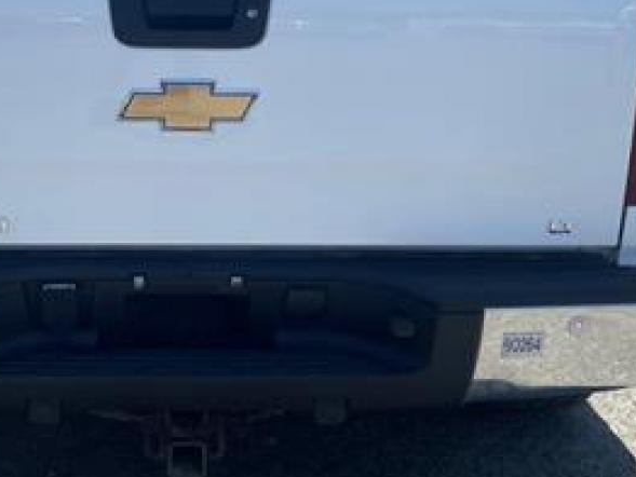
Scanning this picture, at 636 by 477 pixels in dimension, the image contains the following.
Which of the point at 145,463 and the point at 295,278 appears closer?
the point at 295,278

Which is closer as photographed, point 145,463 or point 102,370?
point 102,370

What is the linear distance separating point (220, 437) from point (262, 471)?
77 cm

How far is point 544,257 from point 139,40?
40.5 inches

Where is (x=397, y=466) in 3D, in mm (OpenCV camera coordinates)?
(233, 678, 3966)

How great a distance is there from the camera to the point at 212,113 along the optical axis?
2.72m

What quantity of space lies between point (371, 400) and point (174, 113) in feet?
2.55

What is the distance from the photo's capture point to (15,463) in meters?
3.85

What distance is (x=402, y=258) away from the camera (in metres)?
2.88

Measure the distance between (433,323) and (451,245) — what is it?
18 cm

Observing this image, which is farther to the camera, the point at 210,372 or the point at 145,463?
the point at 145,463

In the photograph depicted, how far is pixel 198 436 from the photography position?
10.0ft

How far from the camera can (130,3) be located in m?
2.65

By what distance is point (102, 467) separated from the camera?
151 inches

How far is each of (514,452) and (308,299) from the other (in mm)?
1509

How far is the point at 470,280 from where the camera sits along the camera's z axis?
283cm

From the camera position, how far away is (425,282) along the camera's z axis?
2.81m

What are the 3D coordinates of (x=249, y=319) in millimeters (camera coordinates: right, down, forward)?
(-152, 179, 2862)

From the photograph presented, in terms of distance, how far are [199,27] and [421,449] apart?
1859 millimetres

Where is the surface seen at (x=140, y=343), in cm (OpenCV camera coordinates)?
(-39, 23, 285)

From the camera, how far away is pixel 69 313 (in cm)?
280
